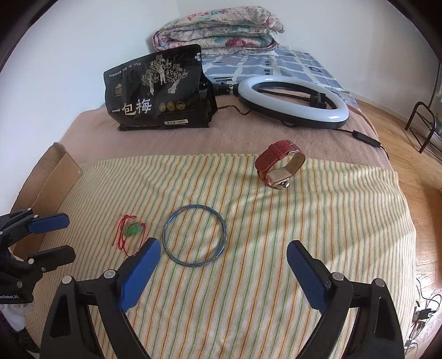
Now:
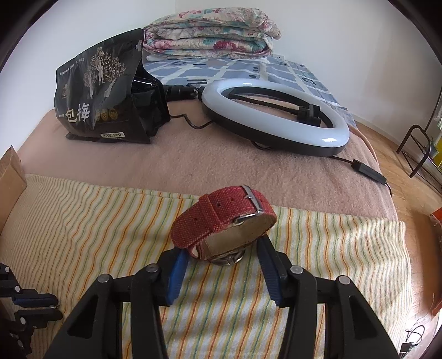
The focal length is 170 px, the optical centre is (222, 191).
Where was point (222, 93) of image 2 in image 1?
[253, 88]
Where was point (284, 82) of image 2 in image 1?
[294, 73]
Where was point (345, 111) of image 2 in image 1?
[348, 94]
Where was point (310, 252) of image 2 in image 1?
[329, 182]
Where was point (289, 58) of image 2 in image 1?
[294, 48]
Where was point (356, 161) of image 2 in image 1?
[355, 131]
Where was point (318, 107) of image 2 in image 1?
[324, 94]
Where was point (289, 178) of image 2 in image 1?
[309, 143]
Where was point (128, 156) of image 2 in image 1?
[195, 136]
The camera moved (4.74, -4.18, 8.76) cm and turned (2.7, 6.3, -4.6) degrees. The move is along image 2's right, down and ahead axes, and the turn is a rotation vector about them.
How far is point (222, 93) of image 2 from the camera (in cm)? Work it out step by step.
Same point in image 1: (253, 88)
Lens distortion: too large to triangulate
Estimated depth: about 24.7 cm
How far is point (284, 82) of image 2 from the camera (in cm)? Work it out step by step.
Same point in image 1: (294, 73)
Lens distortion: too large to triangulate
Estimated depth: about 45.6 cm
